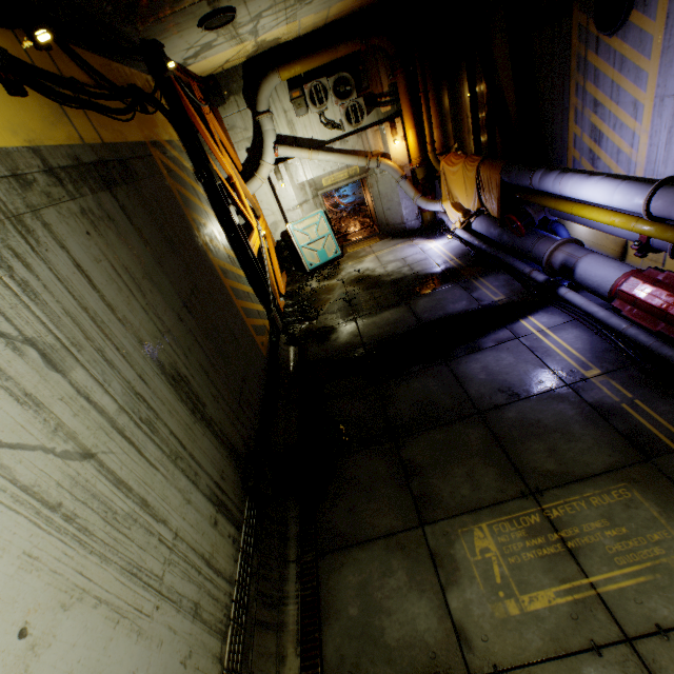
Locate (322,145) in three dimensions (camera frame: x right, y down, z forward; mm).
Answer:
(-531, -7139, 12586)

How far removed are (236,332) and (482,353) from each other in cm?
488

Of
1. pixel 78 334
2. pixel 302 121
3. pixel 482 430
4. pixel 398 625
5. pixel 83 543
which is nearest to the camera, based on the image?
pixel 83 543

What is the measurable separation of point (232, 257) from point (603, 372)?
293 inches

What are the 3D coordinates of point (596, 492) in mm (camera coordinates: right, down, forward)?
(3223, 1928, 4184)

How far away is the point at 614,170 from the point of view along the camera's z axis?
22.6 ft

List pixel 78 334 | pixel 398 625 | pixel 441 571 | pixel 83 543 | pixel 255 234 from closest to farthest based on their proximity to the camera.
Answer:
pixel 83 543
pixel 78 334
pixel 398 625
pixel 441 571
pixel 255 234

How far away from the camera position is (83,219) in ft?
11.0

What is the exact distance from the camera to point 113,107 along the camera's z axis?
464cm

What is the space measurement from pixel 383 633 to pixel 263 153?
13.2 metres

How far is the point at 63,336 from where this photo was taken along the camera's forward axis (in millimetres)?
2676

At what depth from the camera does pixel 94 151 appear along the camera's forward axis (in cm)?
388

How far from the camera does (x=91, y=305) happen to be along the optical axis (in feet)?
10.0

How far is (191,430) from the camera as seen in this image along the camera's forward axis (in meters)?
3.91

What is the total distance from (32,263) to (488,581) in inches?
213

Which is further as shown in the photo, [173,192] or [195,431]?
[173,192]

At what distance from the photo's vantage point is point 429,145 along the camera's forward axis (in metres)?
11.8

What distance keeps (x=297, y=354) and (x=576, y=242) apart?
717cm

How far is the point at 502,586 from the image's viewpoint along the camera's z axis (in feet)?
12.3

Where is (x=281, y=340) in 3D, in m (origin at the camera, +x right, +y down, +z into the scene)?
(-1.53, 0.10, 9.35)

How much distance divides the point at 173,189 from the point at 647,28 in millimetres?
8163

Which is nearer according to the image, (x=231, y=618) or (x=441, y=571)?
(x=231, y=618)

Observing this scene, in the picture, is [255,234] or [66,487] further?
[255,234]
